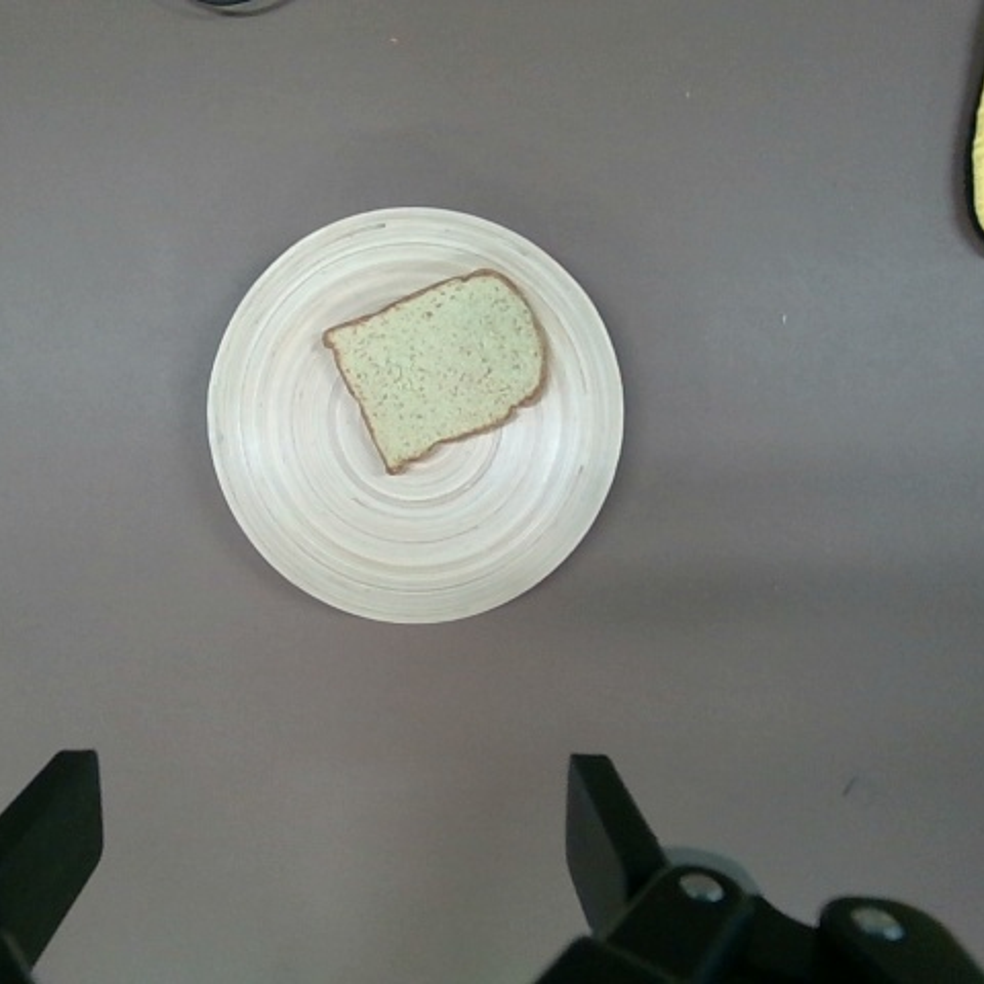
what is distance of the bread @ (439, 367) to the camera
Answer:
58.0 cm
How far do I need to slide sideways to line up with the bread @ (439, 367)?
Answer:
right: 5.0 cm
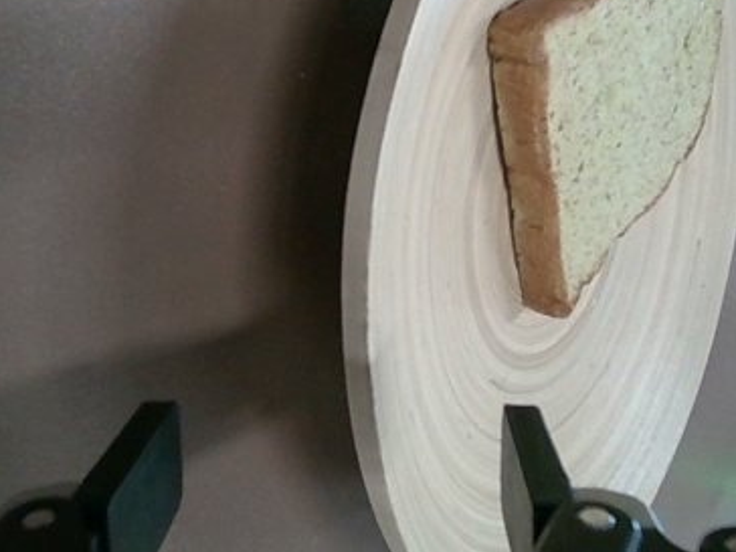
what is distance of the bread to the camera
Answer:
27.6 cm
How far do I need to slide sideways to line up with the bread?
Answer:
right: 8.7 cm
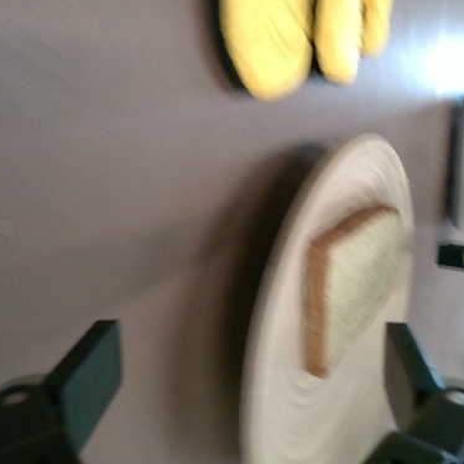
what is distance of the plate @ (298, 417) to the camera
Answer:
37.2 cm
How far do I need to slide sideways to line up with the plate?
Answer:
right: 2.3 cm
